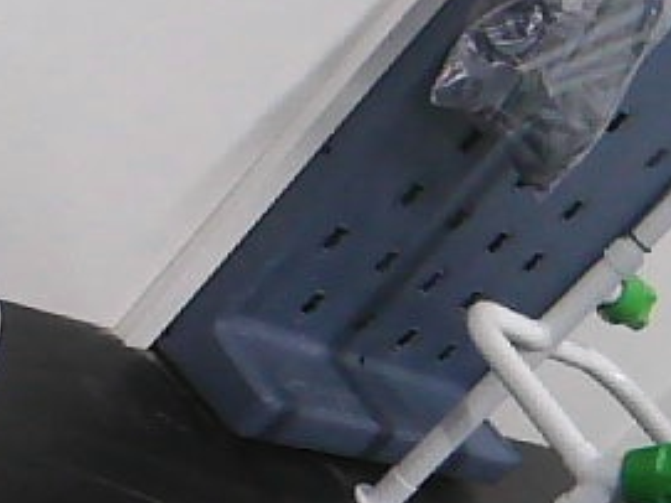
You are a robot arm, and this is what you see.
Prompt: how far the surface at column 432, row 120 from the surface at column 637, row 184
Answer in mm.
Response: Approximately 286 mm.

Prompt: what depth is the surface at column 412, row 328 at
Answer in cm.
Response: That's 102.4 cm.

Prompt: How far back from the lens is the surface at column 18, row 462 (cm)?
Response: Approximately 66.0 cm.

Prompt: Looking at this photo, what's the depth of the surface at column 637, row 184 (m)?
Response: Its depth is about 1.059 m.

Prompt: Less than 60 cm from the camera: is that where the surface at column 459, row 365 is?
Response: no

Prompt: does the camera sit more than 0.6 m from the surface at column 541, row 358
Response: yes

